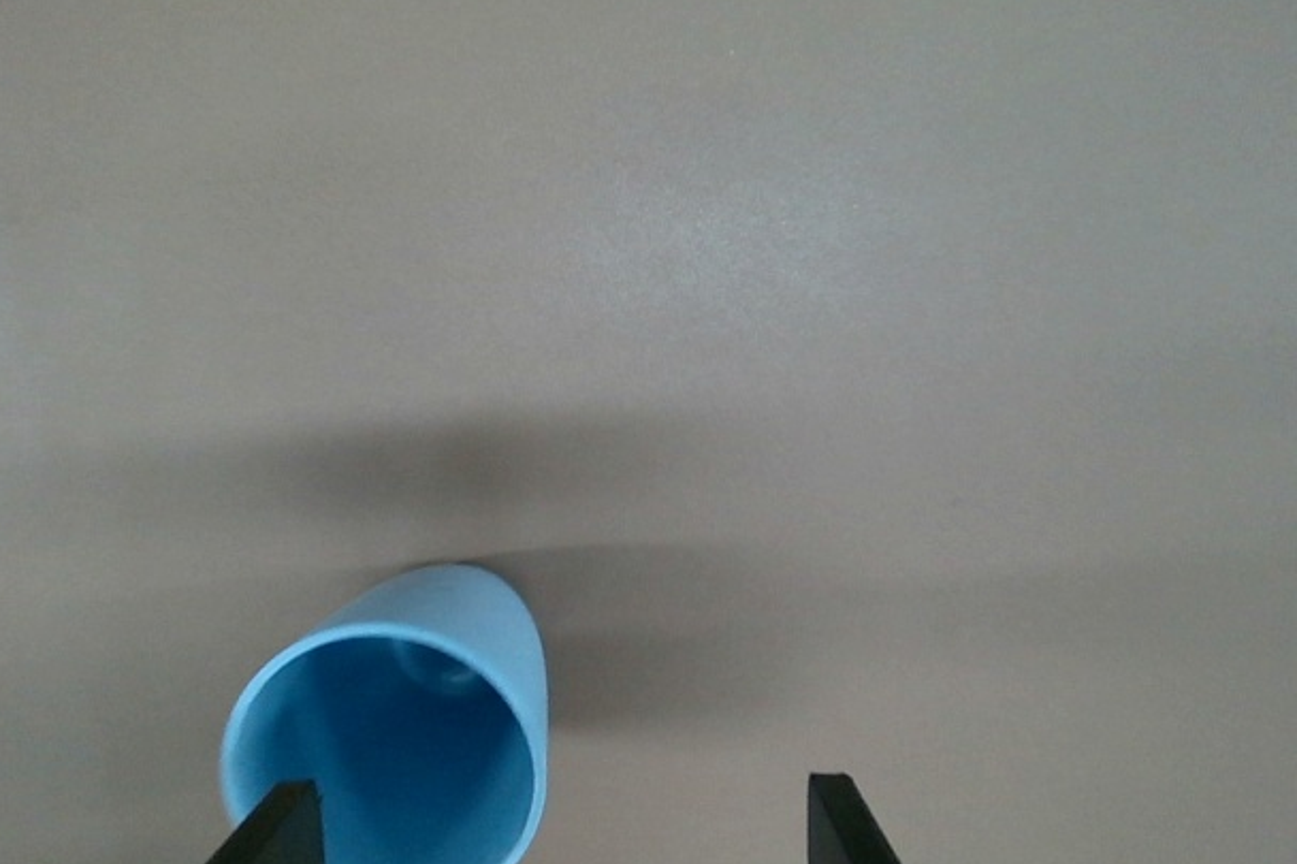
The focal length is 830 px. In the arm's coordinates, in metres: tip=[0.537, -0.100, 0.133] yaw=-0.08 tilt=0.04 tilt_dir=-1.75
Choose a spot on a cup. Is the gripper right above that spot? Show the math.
Cup: at (408, 702)
Where the gripper would land: (587, 600)
Gap right in the image ≈ -0.063 m
Gap up in the image ≈ -0.032 m
Image right, in the arm's axes = (cos(yaw), sin(yaw)) = (cos(-0.08), sin(-0.08)) = (0.997, -0.080)
Image up, in the arm's axes = (-sin(yaw), cos(yaw)) = (0.080, 0.997)
Move = gap right × image right + gap up × image up = -0.063 × (0.997, -0.080) + (-0.032) × (0.080, 0.997) = (-0.065, -0.027) m
Goal = tip + move = (0.537, -0.100) + (-0.065, -0.027) = (0.472, -0.127) m
Distance to move = √((-0.065)² + (-0.027)²) = 0.070 m
Lined up (within 0.02 m)? 0.070 ≥ 0.02, so no
